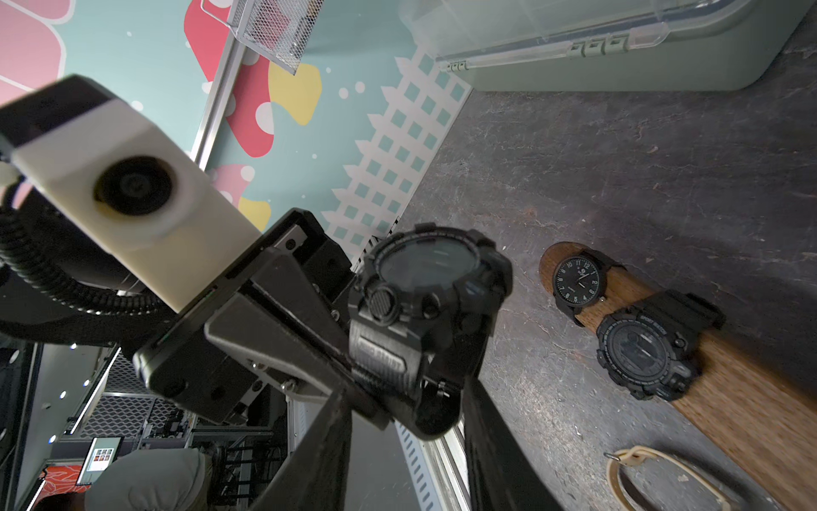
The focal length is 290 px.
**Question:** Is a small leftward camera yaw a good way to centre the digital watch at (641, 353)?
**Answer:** no

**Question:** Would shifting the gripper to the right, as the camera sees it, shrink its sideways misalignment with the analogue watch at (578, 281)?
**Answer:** yes

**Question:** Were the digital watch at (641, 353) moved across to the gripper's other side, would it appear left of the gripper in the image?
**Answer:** yes

